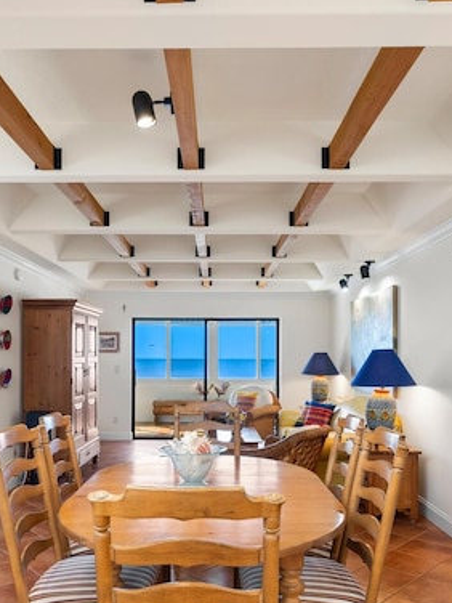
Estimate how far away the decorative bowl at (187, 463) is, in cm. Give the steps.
Opposite edges: (163, 452), (218, 452)
Actual span ≈ 24.8 cm
Span in the image = 218 − 163 = 55 px
Focal length ≈ 490 px
Distance = focal length × actual span / span in the image = 490 × 24.8 / 55 = 220.9 cm
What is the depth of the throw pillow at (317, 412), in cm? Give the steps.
Opposite edges: (303, 413), (334, 413)
Actual span ≈ 34.8 cm
Span in the image = 334 − 303 = 31 px
Distance = focal length × actual span / span in the image = 490 × 34.8 / 31 = 550.1 cm
